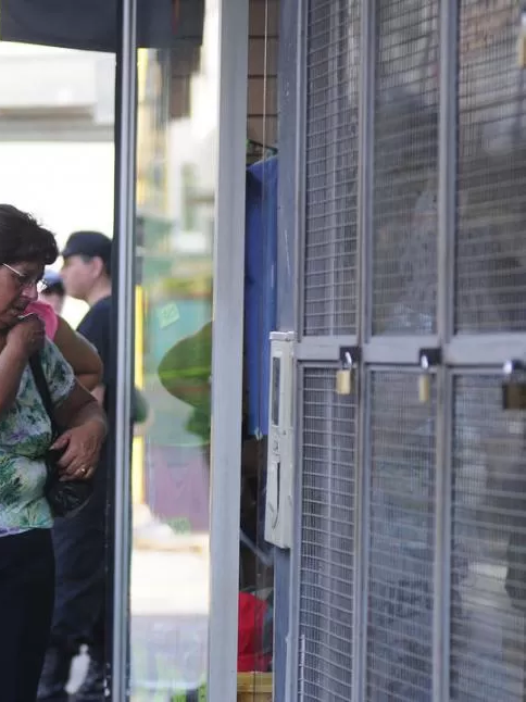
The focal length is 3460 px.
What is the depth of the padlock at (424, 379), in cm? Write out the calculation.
Endpoints: (423, 349), (423, 403)
Real size ≈ 10.0 cm
Size in the image = 403 - 349 = 54 px
Distance = focal length * real size / size in the image = 3460 * 10.0 / 54 = 640.7 cm
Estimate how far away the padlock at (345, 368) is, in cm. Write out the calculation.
Endpoints: (347, 347), (343, 396)
Real size ≈ 10.3 cm
Size in the image = sqrt((347 - 343)^2 + (396 - 347)^2) = 49 px
Distance = focal length * real size / size in the image = 3460 * 10.3 / 49 = 727.3 cm
